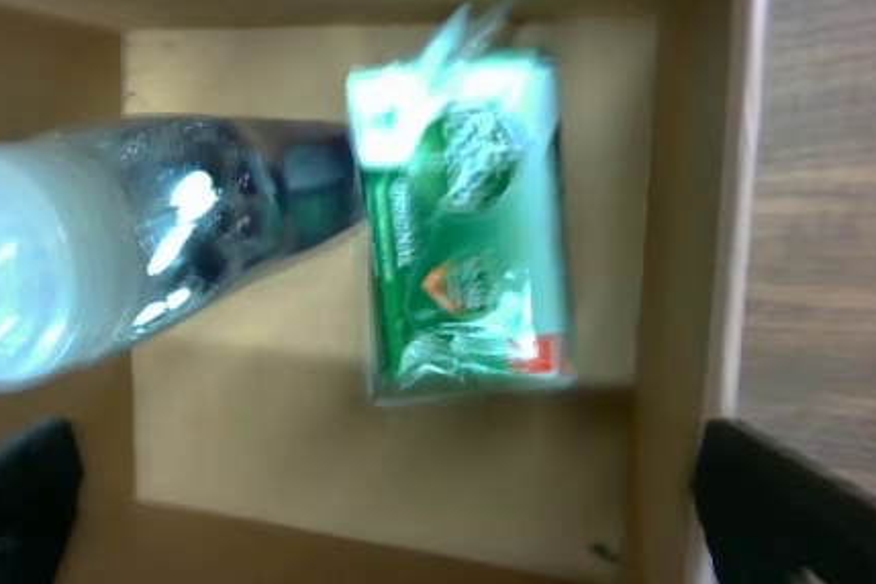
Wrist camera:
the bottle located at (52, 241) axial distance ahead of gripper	0.9in
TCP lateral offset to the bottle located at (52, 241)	left 2.0in
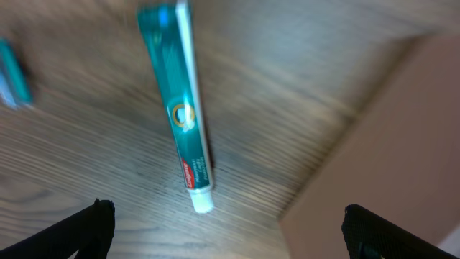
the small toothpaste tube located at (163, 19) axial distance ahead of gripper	3.2in
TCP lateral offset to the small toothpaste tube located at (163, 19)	left 1.5in
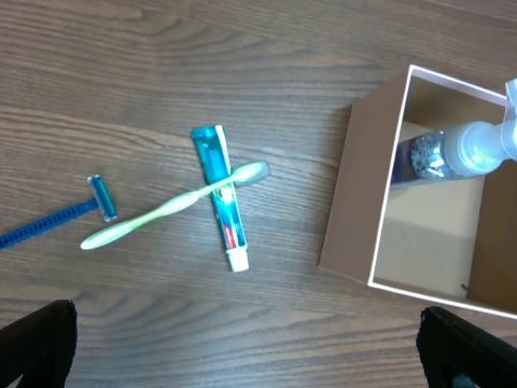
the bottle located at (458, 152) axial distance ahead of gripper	7.0in
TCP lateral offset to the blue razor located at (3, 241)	left 8.6in
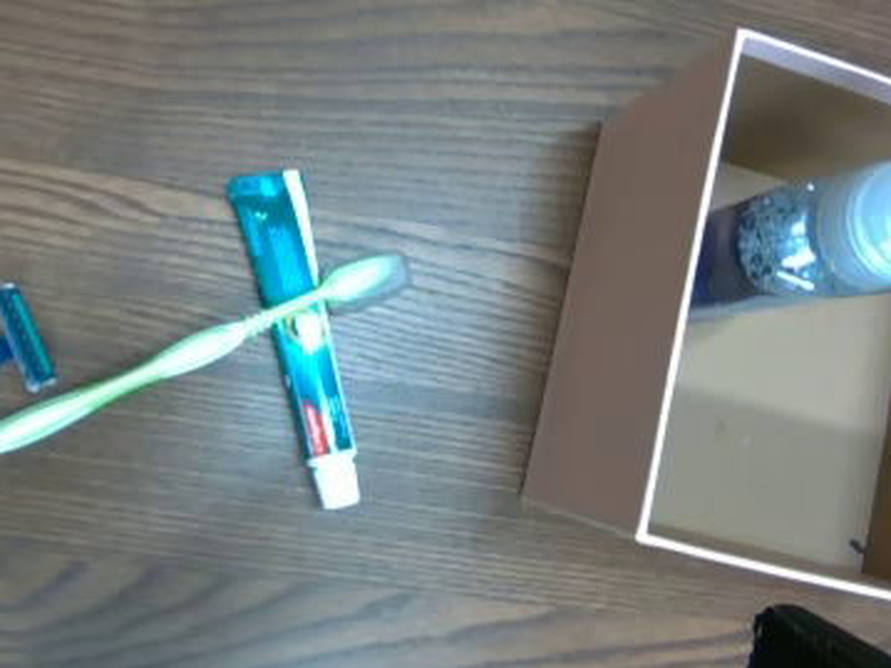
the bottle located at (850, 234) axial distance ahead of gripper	7.0in
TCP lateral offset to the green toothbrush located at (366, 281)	right 0.1in
